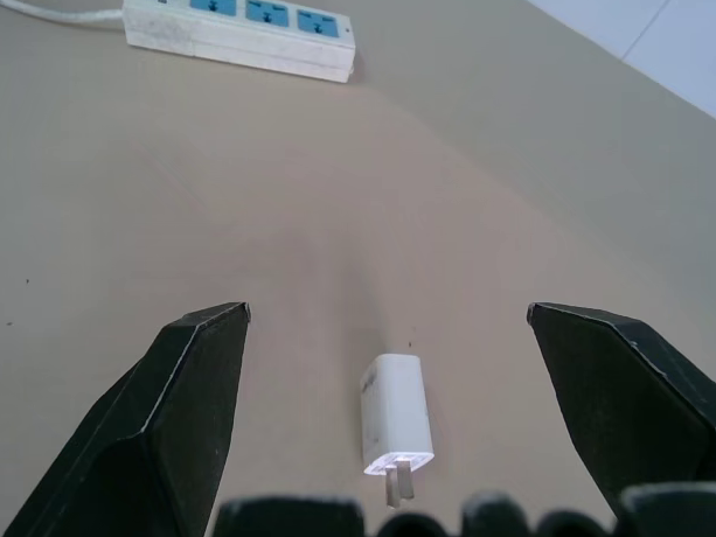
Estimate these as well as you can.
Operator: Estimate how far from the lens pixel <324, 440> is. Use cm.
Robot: 22.6 centimetres.
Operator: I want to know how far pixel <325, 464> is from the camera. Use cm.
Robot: 22.0 centimetres.
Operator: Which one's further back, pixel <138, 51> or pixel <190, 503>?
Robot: Pixel <138, 51>.
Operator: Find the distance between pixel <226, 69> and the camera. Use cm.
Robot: 36.7 centimetres.
